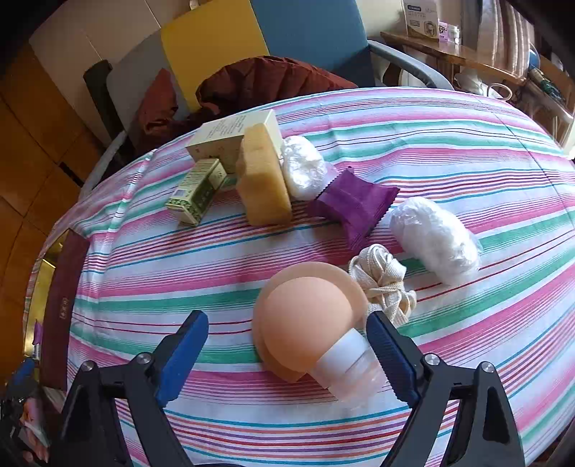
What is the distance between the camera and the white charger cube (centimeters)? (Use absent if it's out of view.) absent
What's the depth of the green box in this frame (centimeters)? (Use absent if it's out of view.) 20.3
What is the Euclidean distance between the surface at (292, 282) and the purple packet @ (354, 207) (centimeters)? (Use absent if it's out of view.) 6.7
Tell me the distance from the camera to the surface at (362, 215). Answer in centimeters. 14.3
